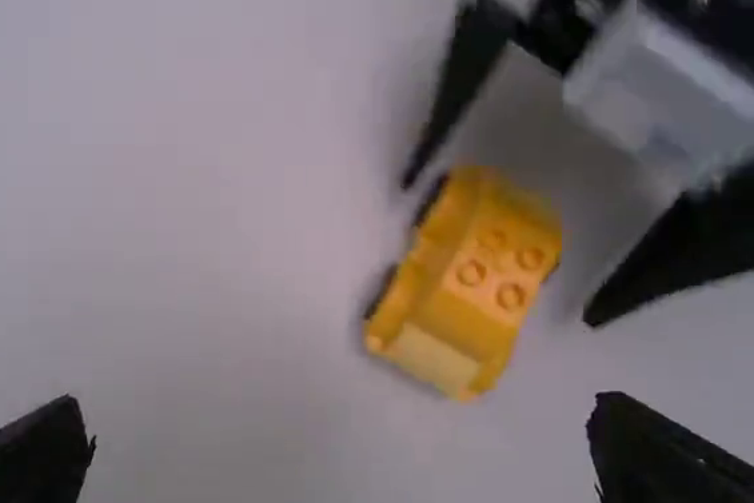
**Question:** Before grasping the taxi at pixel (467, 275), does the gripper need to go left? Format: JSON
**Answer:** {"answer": false}

